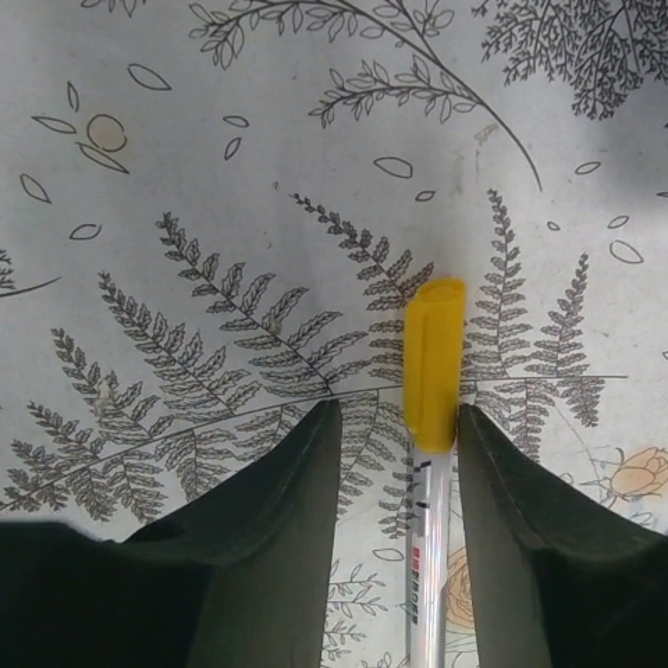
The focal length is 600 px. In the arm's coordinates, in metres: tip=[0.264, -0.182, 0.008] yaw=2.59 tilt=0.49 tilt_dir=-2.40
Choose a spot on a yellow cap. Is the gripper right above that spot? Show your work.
Yellow cap: at (432, 362)
Going straight down, the gripper lands at: (402, 415)
Gap right in the picture ≈ 0.006 m
Gap up in the picture ≈ 0.017 m
Picture right, in the arm's axes = (cos(yaw), sin(yaw)) = (cos(2.59), sin(2.59)) = (-0.852, 0.524)
Picture up, in the arm's axes = (-sin(yaw), cos(yaw)) = (-0.524, -0.852)
Move = gap right · picture right + gap up · picture up = 0.006 · (-0.852, 0.524) + 0.017 · (-0.524, -0.852) = (-0.014, -0.011) m
New position = tip + move = (0.264, -0.182) + (-0.014, -0.011) = (0.250, -0.193) m
Length of the move = √((-0.014)² + (-0.011)²) = 0.018 m
Lined up (within 0.02 m)? 0.018 < 0.02, so yes
